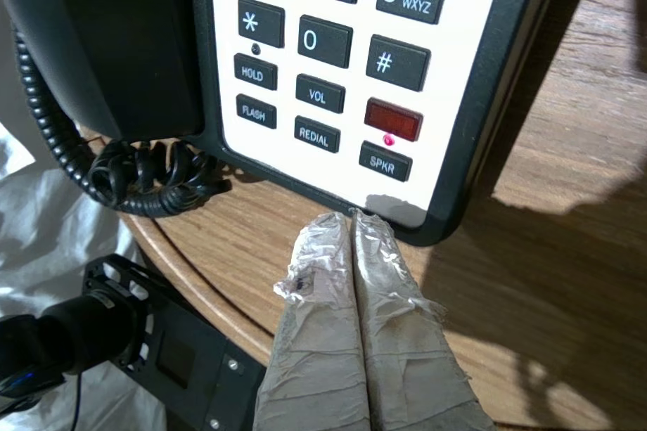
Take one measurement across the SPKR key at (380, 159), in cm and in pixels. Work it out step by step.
True size ≈ 1.4 cm
Opposite edges: (360, 152), (409, 171)
Size in pixels = √((409 − 360)² + (171 − 152)²) = 53 px
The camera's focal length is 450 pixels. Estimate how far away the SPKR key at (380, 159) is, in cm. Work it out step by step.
Depth = focal length × true size / size in pixels = 450 × 1.4 / 53 = 11.9 cm
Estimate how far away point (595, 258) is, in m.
0.131
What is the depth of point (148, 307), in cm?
54.1
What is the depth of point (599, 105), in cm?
11.5
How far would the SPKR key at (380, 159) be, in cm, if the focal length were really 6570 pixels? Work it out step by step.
Depth = focal length × true size / size in pixels = 6570 × 1.4 / 53 = 173.5 cm
